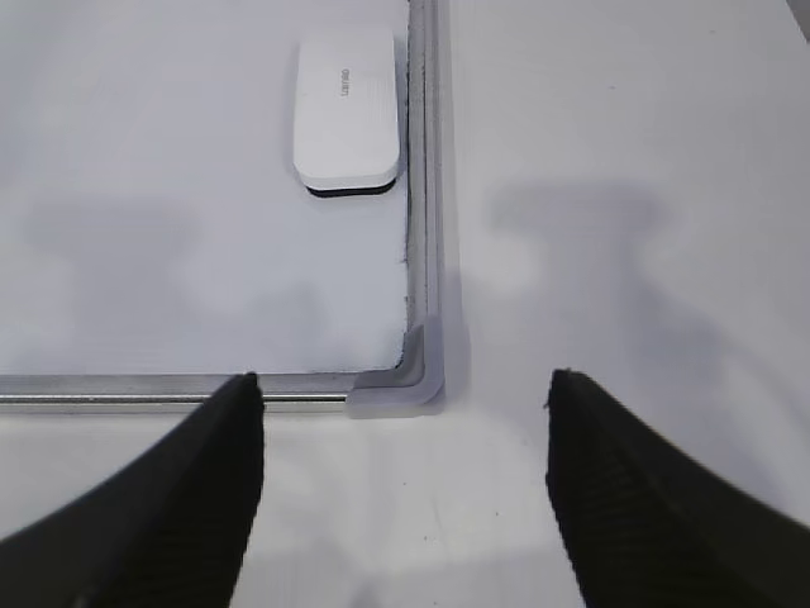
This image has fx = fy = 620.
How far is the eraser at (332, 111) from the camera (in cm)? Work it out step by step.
Real span: about 6.1 cm
Opposite edges: (294, 113), (398, 108)
Apparent span = sqrt((398 - 294)^2 + (113 - 108)^2) = 104 px
Distance = focal length * real span / apparent span = 620 * 6.1 / 104 = 36.4 cm
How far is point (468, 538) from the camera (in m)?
0.268
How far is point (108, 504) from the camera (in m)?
0.077
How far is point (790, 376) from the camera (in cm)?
29.9
